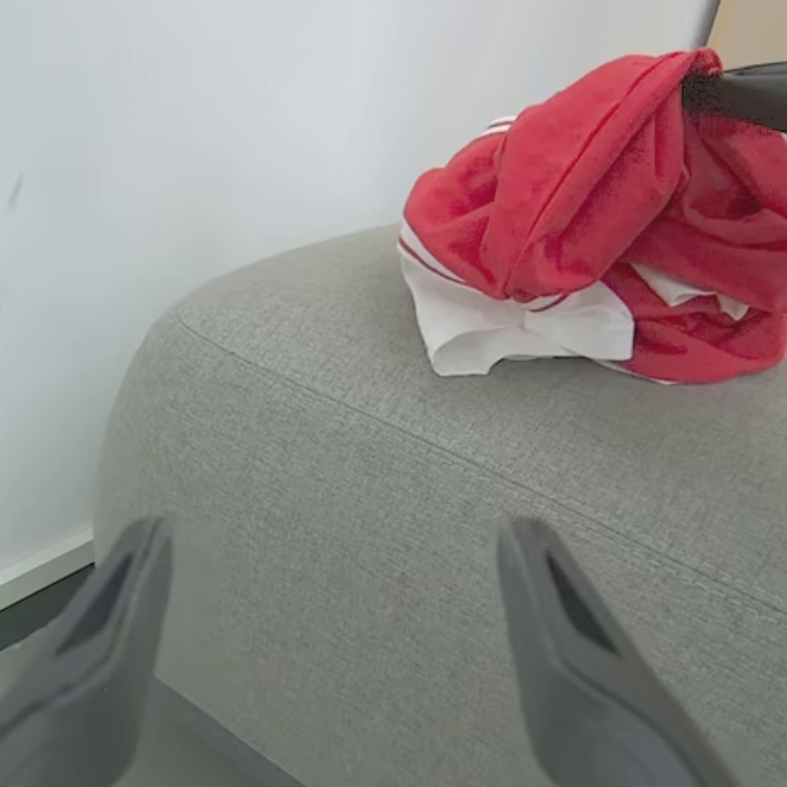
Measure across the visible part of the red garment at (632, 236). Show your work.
True size: about 15.7 cm
Endpoints: (544, 102), (726, 378)
Size in pixels = sqrt((726 - 544)^2 + (378 - 102)^2) = 331 px
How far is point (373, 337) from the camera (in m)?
0.41
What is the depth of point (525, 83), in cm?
92.1
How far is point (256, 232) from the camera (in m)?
0.68
